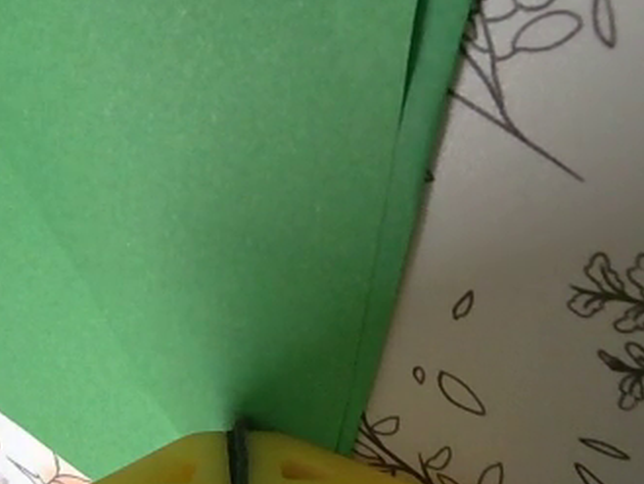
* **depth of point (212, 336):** 0.09m
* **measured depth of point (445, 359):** 0.07m
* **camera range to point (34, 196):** 0.09m
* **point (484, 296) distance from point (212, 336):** 0.03m
